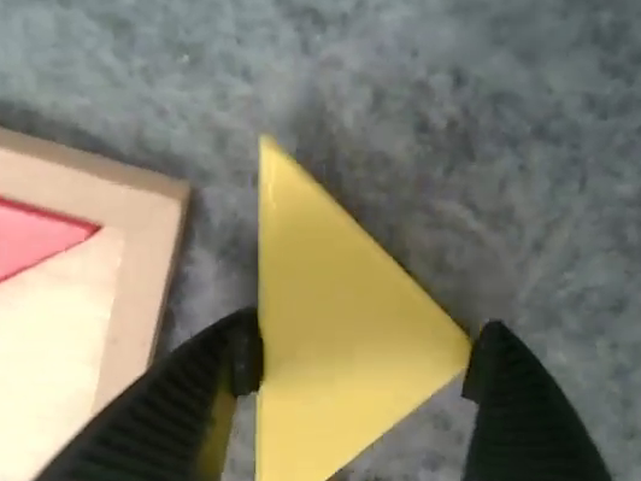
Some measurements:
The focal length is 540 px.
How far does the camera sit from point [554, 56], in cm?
9.7 cm

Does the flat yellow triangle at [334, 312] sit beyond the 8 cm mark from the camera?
Yes

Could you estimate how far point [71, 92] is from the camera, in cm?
9.9 cm

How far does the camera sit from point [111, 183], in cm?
9.7 cm

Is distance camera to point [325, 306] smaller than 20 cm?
Yes

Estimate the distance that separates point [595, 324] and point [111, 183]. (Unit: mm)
105 mm

